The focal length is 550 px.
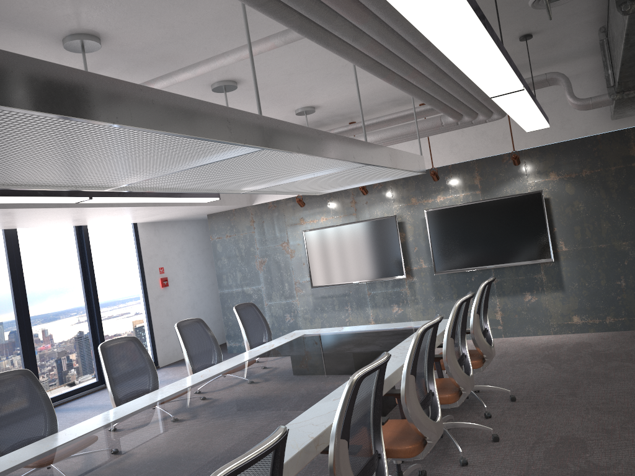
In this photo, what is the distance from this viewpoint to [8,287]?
7481 millimetres

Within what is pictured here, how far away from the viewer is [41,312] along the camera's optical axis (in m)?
7.86

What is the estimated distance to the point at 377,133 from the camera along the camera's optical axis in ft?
21.3

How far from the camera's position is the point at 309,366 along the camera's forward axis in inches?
173

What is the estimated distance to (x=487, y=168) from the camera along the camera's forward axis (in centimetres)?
768

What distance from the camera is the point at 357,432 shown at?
101 inches

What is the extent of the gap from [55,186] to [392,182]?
5.63 metres

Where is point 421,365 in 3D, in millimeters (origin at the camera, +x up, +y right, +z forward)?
(-810, 661, 3479)

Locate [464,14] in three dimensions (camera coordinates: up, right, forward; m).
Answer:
(0.82, 0.54, 2.02)

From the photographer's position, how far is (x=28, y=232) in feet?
25.8

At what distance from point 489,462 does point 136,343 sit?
304 cm

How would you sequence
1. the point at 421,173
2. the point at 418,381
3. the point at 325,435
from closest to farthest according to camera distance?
the point at 325,435 < the point at 418,381 < the point at 421,173

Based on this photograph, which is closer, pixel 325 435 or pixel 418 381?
pixel 325 435

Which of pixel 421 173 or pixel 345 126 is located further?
pixel 345 126

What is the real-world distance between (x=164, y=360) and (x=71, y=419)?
2841 millimetres

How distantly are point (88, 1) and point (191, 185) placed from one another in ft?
4.87

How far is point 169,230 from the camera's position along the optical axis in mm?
10282

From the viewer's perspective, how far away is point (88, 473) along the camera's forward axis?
2746mm

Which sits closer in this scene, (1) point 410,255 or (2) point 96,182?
(2) point 96,182

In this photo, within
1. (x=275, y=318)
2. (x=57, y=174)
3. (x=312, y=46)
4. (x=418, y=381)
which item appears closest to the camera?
(x=57, y=174)

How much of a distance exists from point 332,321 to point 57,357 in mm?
4148

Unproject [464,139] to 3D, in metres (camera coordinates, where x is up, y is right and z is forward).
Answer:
(1.40, 2.09, 7.79)

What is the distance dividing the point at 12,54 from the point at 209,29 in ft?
7.63
